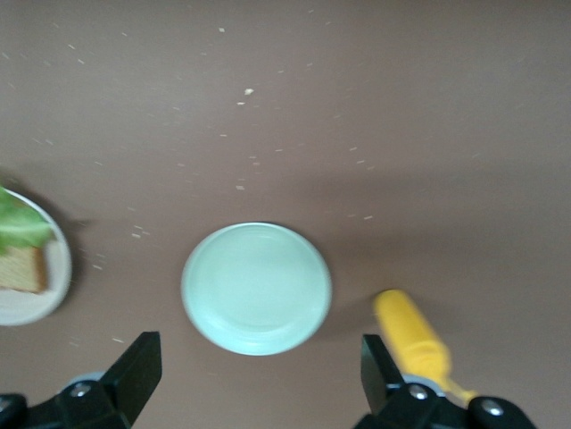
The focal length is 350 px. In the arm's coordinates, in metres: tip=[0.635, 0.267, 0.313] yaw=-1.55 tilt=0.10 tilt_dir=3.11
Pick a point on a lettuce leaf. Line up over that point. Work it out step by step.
Lettuce leaf: at (24, 228)
Going straight down, the gripper lands at: (278, 211)
Gap right in the image ≈ -0.334 m
Gap up in the image ≈ -0.014 m
Image right, in the arm's axes = (cos(yaw), sin(yaw)) = (cos(-1.55), sin(-1.55)) = (0.021, -1.000)
Image up, in the arm's axes = (-sin(yaw), cos(yaw)) = (1.000, 0.021)
Move = gap right × image right + gap up × image up = -0.334 × (0.021, -1.000) + (-0.014) × (1.000, 0.021) = (-0.021, 0.334) m
New position = tip + move = (0.635, 0.267) + (-0.021, 0.334) = (0.614, 0.601) m
Distance to move = √((-0.021)² + 0.334²) = 0.335 m
Lined up before the move (within 0.02 m)? 0.335 ≥ 0.02, so no
